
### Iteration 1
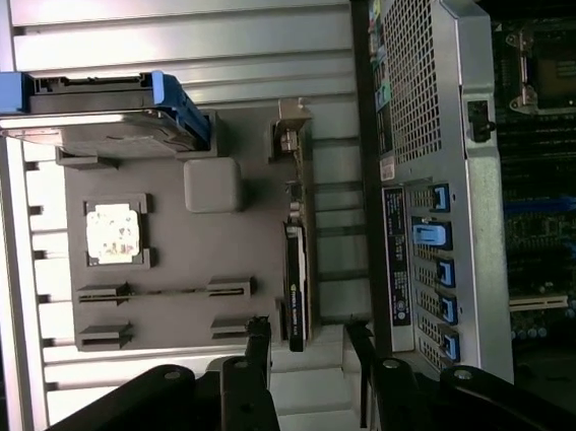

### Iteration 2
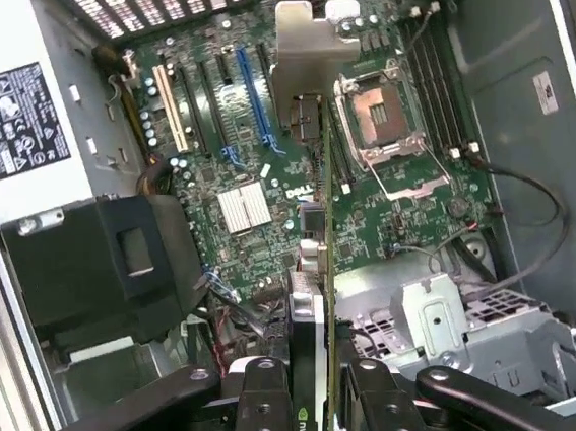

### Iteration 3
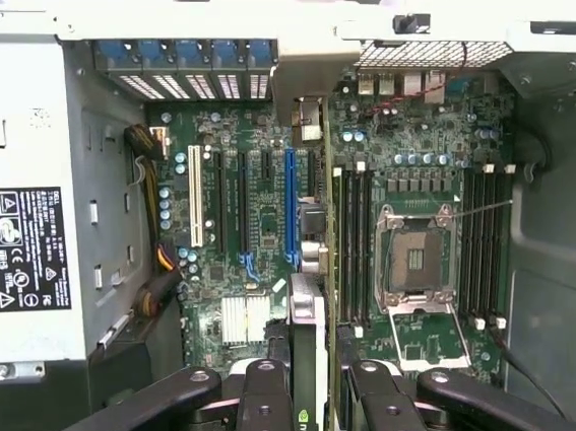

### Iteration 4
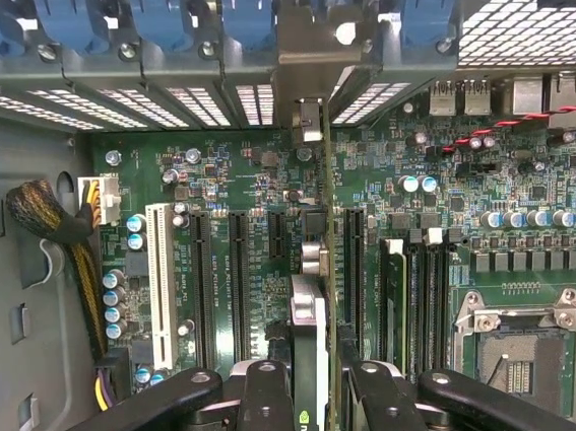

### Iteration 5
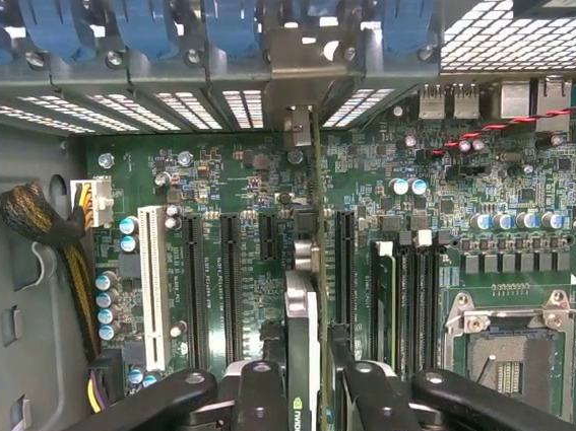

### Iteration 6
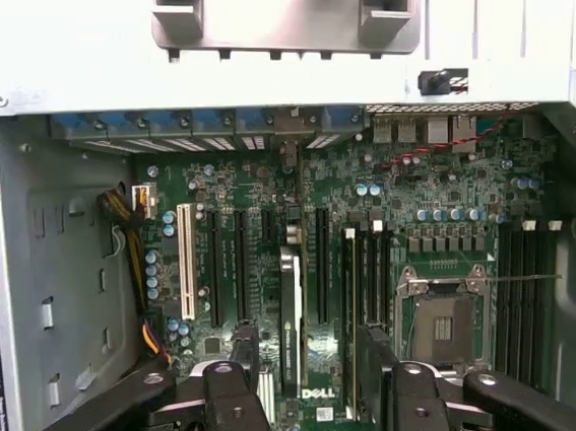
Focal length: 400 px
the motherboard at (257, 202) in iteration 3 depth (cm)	35
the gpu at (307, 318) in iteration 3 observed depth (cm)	13
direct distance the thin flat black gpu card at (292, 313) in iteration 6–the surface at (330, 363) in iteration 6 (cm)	10
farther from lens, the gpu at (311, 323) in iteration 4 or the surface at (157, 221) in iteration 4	surface at (157, 221) in iteration 4
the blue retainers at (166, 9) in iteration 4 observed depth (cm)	9
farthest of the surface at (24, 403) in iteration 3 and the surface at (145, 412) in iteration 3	surface at (24, 403) in iteration 3
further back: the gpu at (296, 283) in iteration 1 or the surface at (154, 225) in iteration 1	surface at (154, 225) in iteration 1
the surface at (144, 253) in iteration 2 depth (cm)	28
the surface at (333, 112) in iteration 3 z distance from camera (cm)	35
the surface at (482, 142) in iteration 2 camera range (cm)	40
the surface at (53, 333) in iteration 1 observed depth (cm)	36
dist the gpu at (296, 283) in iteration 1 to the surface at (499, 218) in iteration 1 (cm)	14
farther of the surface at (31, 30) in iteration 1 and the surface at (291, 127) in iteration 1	surface at (31, 30) in iteration 1
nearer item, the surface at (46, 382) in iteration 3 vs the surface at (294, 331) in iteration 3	surface at (294, 331) in iteration 3
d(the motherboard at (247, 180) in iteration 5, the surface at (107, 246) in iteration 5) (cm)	8
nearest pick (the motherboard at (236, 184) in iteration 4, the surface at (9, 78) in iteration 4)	surface at (9, 78) in iteration 4
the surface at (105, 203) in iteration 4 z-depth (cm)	19
